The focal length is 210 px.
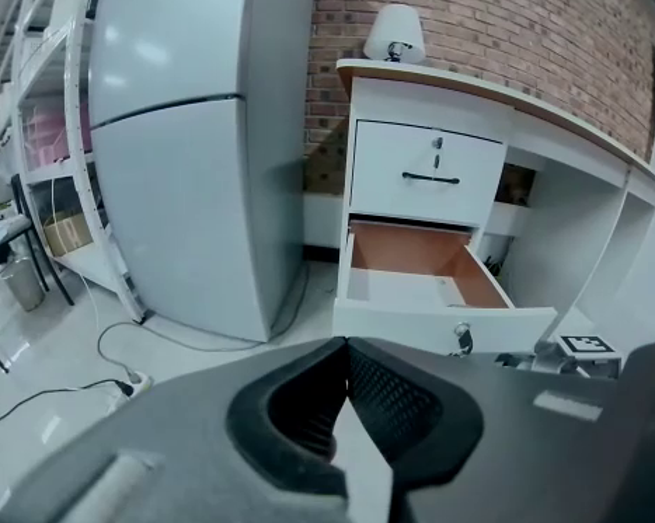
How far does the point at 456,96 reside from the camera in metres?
0.279

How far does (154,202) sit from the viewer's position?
1.403 feet

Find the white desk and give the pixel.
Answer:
(514,117)

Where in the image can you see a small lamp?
(394, 30)

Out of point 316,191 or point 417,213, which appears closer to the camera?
point 417,213

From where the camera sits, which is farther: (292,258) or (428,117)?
(292,258)

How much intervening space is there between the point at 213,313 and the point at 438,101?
0.766m

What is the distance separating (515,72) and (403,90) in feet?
2.894

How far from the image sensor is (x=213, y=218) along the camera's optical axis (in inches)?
16.77

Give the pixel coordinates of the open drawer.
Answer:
[424, 288]

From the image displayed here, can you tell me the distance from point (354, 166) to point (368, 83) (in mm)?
157

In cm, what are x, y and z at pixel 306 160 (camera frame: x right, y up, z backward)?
(-10.0, 45.1, -89.2)

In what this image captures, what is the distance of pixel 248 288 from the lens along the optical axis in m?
0.522

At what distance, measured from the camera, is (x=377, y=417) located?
0.280ft

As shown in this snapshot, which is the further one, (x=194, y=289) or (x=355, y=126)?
(x=194, y=289)

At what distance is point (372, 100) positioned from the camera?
0.314m

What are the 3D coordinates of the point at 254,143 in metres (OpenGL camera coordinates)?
(-0.163, 0.252, -0.412)

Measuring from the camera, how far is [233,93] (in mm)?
290

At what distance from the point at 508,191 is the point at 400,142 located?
2.831ft

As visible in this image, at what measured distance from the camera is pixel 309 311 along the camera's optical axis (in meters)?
0.823

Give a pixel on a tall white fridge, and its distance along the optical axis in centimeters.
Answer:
[184, 105], 30.4 centimeters
